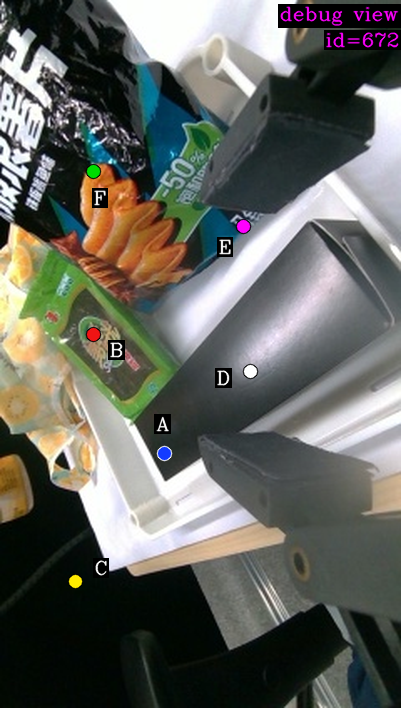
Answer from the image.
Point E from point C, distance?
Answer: 127.6 cm
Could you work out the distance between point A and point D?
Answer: 10.2 cm
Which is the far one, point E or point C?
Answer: Point C
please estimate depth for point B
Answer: 31.5 cm
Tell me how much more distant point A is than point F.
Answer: 6.9 cm
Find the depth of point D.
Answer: 17.0 cm
